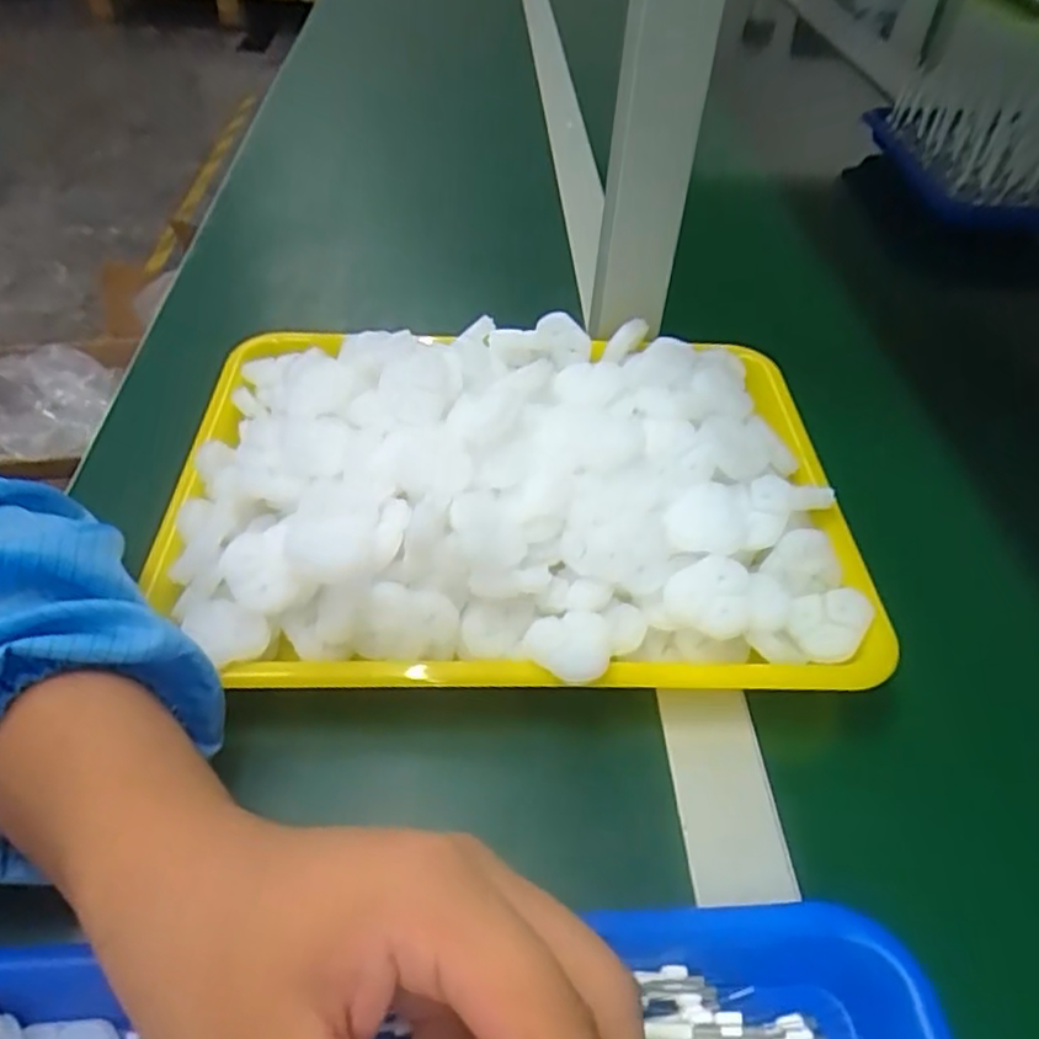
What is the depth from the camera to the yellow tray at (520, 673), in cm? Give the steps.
Edge pixels: (139, 574), (872, 579)
Physical span across the view ≈ 36.7 cm
Span in the image = √((872 − 139)² + (579 − 574)²) = 733 px
Focal length ≈ 770 px
Distance from the camera = focal length × physical span ÷ span in the image = 770 × 36.7 ÷ 733 = 38.6 cm
